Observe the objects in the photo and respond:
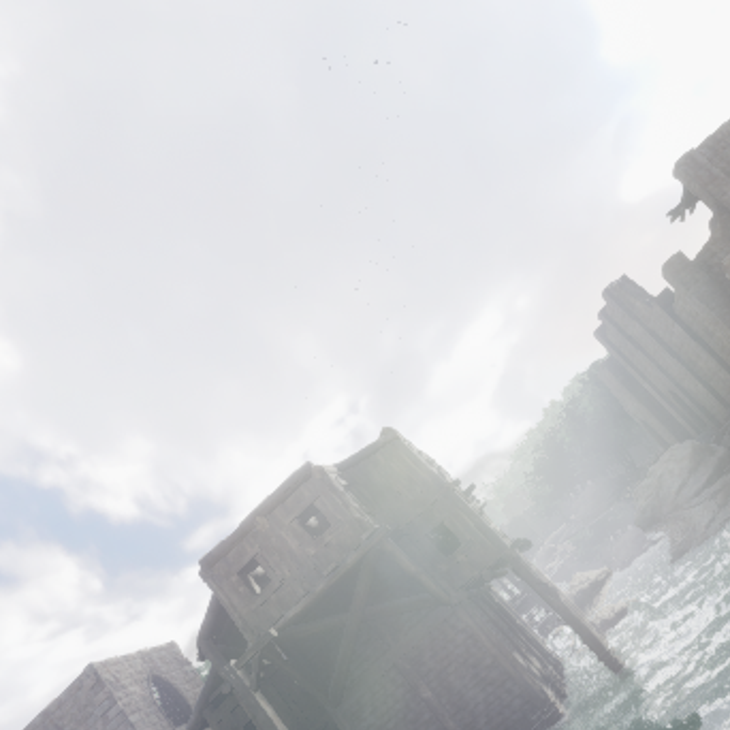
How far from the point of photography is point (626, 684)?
16.1m

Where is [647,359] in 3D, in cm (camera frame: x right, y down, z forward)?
(2134, -26, 4909)

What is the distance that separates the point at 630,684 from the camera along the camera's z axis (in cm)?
1579

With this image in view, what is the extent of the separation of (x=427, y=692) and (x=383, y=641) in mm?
2054

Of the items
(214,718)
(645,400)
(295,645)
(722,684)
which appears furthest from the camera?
(645,400)

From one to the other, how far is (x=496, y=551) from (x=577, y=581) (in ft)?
49.7

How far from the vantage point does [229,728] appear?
924 inches

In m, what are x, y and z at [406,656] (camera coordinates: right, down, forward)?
(1.32, 8.98, 19.99)

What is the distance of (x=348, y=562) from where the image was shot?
1912 cm

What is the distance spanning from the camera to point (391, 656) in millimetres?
20043

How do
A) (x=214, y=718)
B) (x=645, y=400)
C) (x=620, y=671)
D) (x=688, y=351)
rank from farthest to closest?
(x=645, y=400) > (x=688, y=351) > (x=214, y=718) > (x=620, y=671)

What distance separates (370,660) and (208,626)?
218 inches

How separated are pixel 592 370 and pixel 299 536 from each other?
188 ft

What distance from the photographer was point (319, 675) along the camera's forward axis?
2059cm

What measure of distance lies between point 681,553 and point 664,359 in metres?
22.7

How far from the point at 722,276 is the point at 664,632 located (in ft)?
80.7

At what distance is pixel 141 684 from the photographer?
105ft

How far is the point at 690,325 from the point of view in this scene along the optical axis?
1560 inches

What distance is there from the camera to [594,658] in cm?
2205

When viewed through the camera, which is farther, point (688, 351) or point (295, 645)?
point (688, 351)

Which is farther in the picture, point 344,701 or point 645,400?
point 645,400

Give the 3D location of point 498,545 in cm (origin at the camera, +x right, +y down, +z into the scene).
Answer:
(421, 569, 2041)
